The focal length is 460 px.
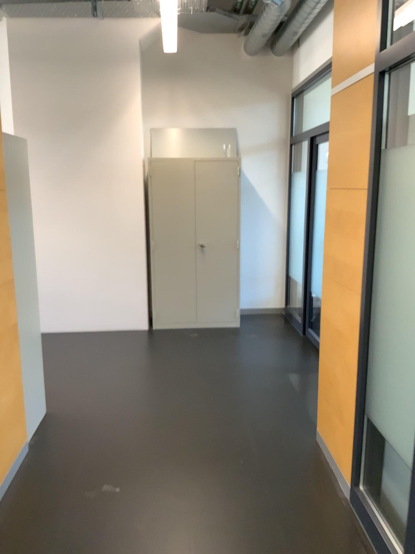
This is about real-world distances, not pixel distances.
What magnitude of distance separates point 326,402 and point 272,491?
560 mm

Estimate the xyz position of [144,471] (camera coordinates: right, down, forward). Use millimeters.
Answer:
(-349, 1133, 2625)

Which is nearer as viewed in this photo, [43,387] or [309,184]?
[43,387]

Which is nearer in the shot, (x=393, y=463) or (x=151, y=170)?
(x=393, y=463)

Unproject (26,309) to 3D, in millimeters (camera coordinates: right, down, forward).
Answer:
(-1084, 231, 2789)

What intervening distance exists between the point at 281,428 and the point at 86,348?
229 centimetres

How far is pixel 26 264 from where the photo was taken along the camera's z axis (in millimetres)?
2758

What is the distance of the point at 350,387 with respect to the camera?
2.35 metres

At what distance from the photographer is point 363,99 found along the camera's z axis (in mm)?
2184

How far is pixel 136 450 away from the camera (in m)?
2.84

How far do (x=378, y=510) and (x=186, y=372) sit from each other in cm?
210

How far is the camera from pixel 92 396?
3.58 metres

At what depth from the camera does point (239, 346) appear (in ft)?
15.6

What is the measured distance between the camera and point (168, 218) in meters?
5.00

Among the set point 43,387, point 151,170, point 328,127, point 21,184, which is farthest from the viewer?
point 151,170

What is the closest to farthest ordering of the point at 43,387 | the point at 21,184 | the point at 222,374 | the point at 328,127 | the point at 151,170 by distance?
the point at 328,127
the point at 21,184
the point at 43,387
the point at 222,374
the point at 151,170

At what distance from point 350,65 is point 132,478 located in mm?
2408

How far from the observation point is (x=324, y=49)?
13.3ft

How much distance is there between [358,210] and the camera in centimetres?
230

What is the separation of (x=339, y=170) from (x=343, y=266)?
49 centimetres

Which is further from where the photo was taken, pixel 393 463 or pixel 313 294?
pixel 313 294

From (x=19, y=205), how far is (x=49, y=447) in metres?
1.48

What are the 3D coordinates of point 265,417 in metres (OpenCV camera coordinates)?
(0.41, 1.02, 3.24)
